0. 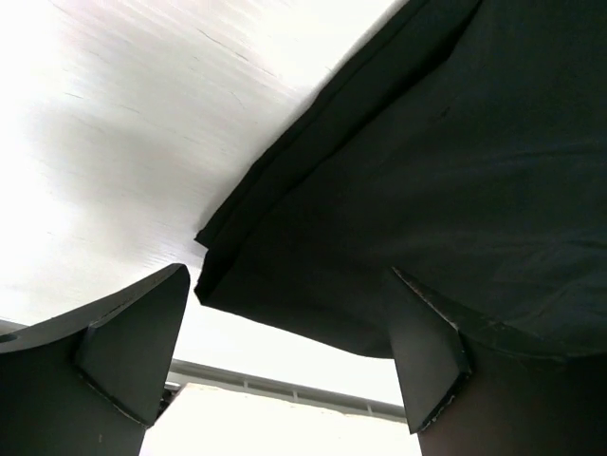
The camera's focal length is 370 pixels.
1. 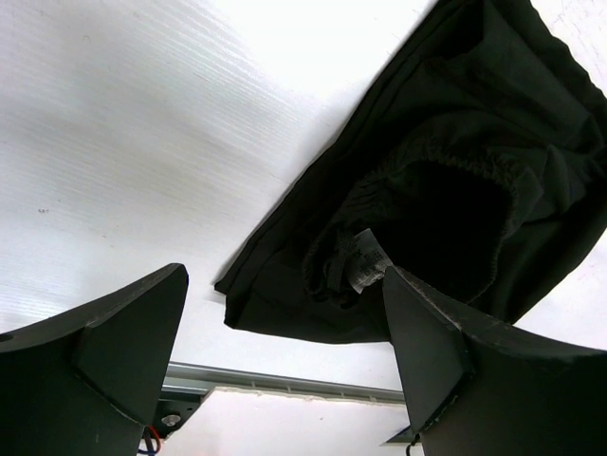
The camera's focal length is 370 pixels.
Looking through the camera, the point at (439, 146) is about 23.7 cm away.
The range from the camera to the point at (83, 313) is 9.3 cm.
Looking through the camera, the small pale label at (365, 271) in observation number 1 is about 26.8 cm away.
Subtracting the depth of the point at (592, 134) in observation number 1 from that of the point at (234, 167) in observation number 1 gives -4.6 cm.
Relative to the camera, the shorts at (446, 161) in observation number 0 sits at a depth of 18.0 cm.
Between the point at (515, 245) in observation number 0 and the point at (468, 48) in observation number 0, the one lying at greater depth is the point at (515, 245) in observation number 0.
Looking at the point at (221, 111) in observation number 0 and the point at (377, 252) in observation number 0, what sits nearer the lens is the point at (221, 111) in observation number 0.
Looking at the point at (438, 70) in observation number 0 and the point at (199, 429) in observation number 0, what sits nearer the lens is the point at (438, 70) in observation number 0.
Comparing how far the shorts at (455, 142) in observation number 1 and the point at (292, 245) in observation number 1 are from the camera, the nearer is the shorts at (455, 142) in observation number 1.
